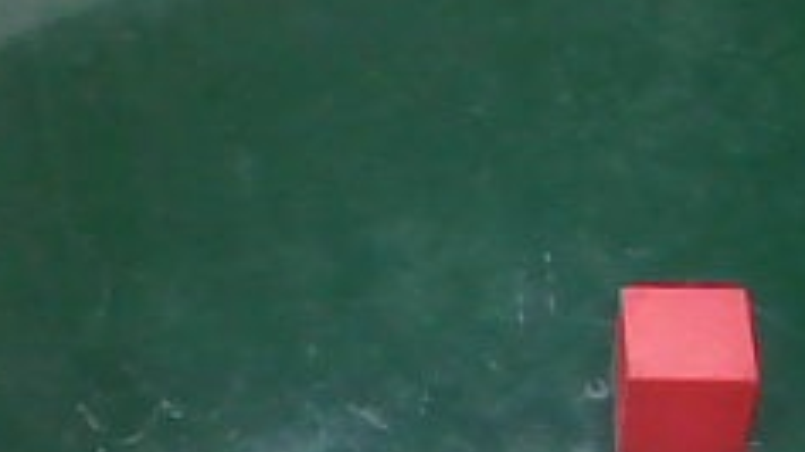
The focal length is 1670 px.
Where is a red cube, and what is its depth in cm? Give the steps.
Location: (687, 351)
Edges: (616, 373), (759, 373)
Size in the image = 759 - 616 = 143 px
Actual size ≈ 3.7 cm
Distance = focal length * actual size / size in the image = 1670 * 3.7 / 143 = 43.2 cm
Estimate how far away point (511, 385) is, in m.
0.48
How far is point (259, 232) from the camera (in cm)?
51.9
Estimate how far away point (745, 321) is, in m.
0.45
